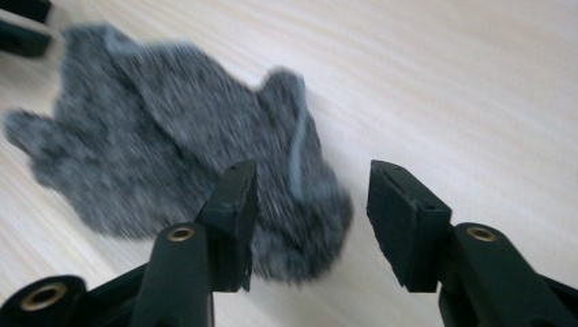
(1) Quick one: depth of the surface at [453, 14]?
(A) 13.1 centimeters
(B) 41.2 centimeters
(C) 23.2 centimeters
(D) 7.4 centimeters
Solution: C
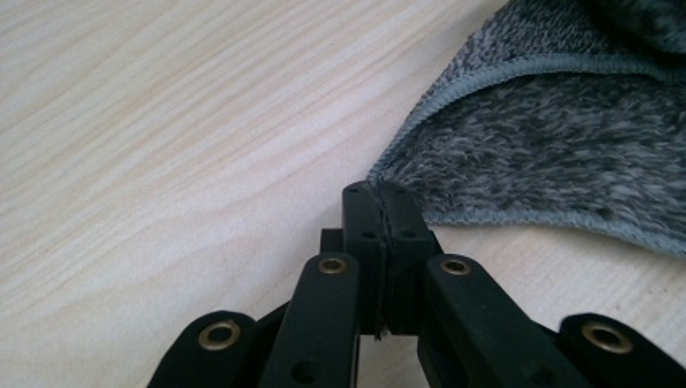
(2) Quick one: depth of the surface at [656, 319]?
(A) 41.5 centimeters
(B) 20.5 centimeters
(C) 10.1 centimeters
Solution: C
